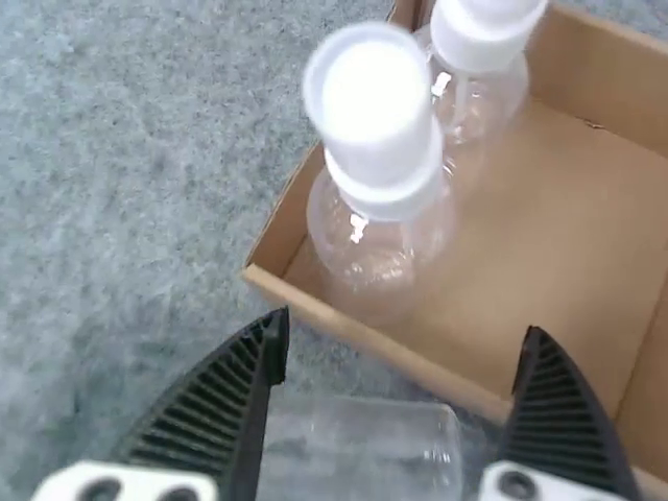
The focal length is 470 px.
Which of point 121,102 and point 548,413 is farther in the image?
point 121,102

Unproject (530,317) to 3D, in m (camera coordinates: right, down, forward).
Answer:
(0.101, 0.036, 0.253)

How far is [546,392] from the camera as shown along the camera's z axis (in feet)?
0.329

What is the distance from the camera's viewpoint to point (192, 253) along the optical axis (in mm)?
254

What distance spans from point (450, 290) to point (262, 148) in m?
0.134

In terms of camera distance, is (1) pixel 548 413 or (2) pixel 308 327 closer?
(1) pixel 548 413

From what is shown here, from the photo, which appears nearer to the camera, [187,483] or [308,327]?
[187,483]

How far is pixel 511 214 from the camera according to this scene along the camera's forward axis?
0.880 feet

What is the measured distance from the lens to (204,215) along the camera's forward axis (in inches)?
10.24

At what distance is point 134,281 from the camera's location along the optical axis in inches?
9.88

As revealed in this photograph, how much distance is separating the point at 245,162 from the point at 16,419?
17.6 cm

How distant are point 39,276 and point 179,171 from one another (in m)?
0.093

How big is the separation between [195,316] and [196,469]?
0.553 feet

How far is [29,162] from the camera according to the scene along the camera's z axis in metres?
0.275

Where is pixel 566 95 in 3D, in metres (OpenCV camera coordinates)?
(0.131, -0.092, 0.279)

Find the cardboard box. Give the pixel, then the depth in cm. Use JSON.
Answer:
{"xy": [564, 252], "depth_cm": 26.1}

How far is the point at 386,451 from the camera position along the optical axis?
0.218 metres

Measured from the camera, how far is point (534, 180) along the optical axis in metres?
0.273
